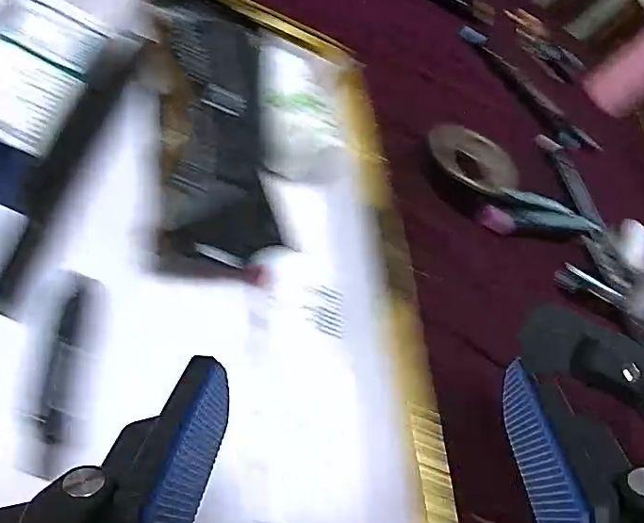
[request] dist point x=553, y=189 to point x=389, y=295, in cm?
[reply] 27.1 centimetres
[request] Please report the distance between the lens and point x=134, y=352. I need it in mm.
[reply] 191 millimetres
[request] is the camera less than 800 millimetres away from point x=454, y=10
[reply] yes
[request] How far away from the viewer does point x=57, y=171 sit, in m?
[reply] 0.191 metres
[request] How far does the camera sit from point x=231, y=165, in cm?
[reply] 22.0 centimetres
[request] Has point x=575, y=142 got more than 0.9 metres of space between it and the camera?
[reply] no
